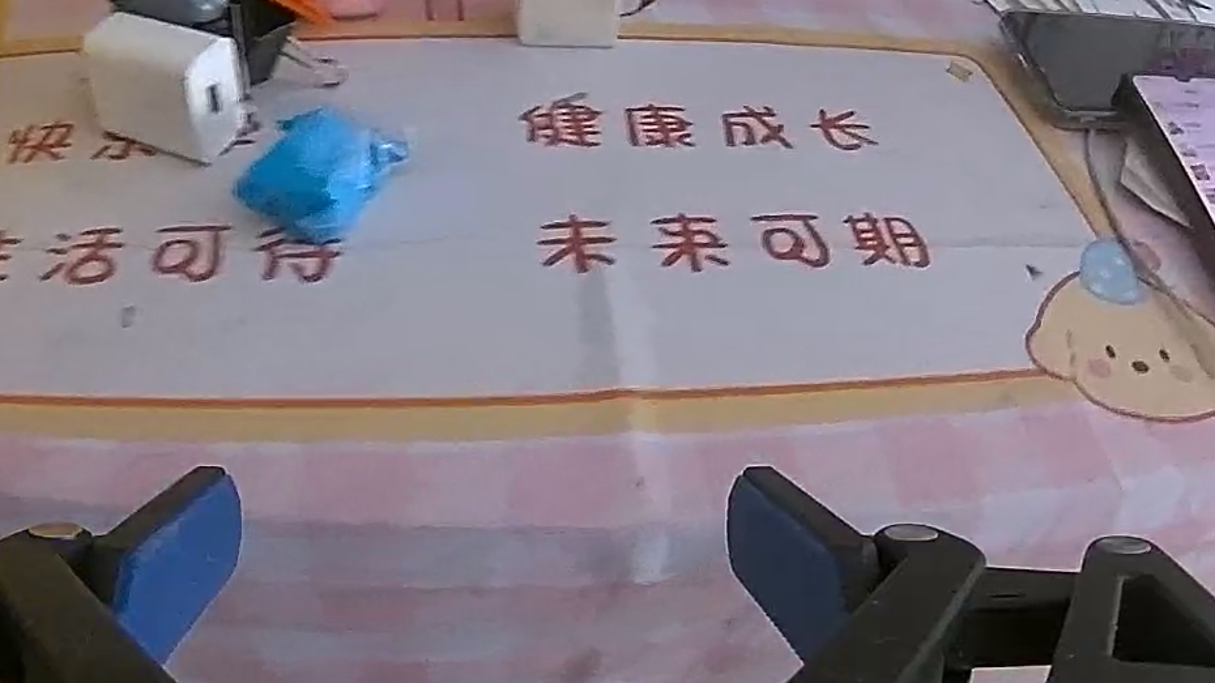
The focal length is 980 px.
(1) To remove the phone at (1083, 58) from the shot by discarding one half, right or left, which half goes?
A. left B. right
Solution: B
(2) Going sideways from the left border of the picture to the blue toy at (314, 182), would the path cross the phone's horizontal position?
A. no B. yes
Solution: A
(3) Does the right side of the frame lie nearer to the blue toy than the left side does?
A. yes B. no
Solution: B
